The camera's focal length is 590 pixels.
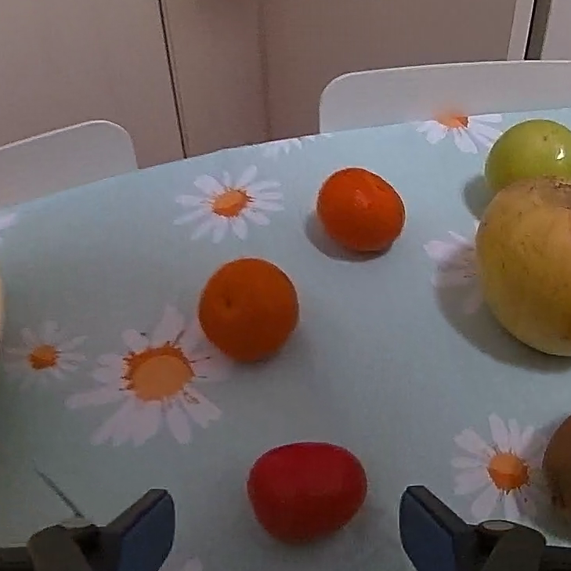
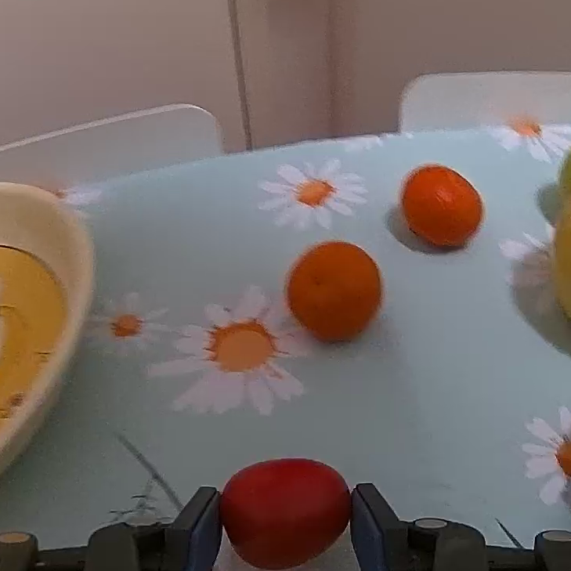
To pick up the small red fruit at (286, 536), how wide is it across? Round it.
3 centimetres
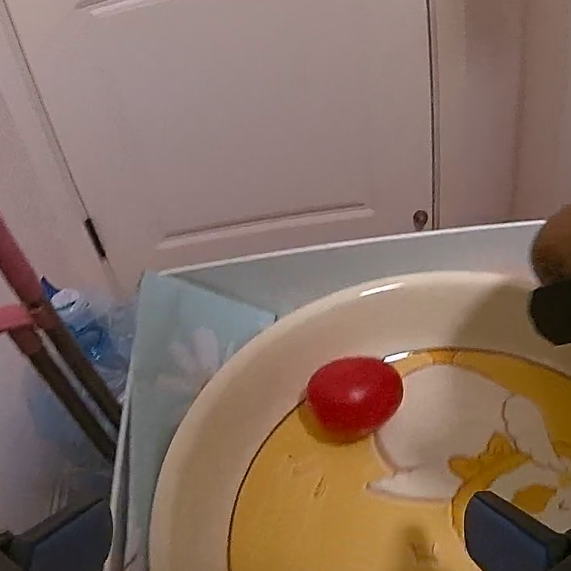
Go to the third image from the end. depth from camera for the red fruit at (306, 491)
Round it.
17 centimetres
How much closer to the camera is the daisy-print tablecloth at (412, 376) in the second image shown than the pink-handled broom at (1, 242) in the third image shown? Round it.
12 centimetres
